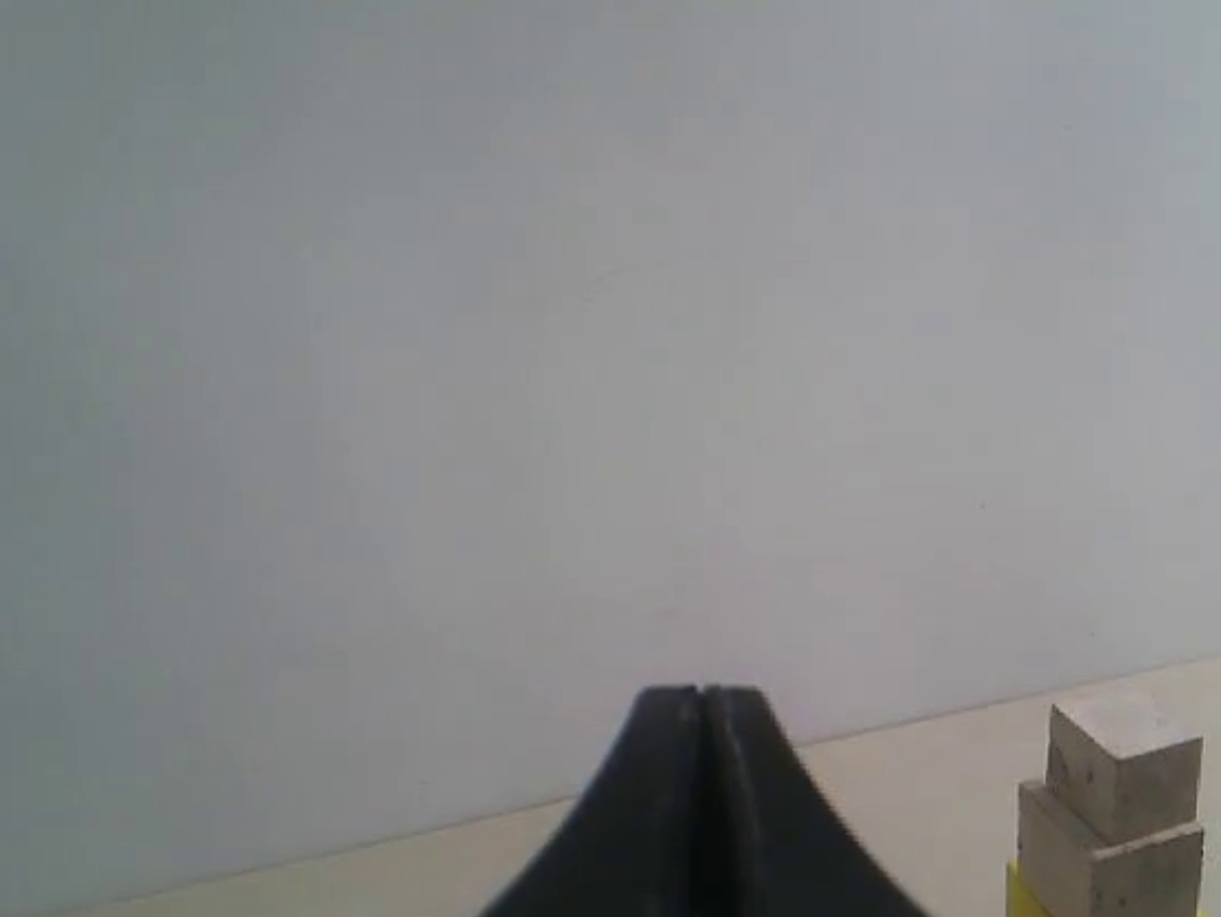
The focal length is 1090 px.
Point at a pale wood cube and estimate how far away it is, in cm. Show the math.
Location: (1126, 769)
Endpoints: (1124, 693), (1124, 840)
Apparent span = 840 - 693 = 147 px
Actual span ≈ 5.4 cm
Distance = focal length × actual span / apparent span = 1090 × 5.4 / 147 = 40.0 cm
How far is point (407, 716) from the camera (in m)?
0.703
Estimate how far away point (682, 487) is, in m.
0.694
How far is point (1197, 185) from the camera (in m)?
0.709
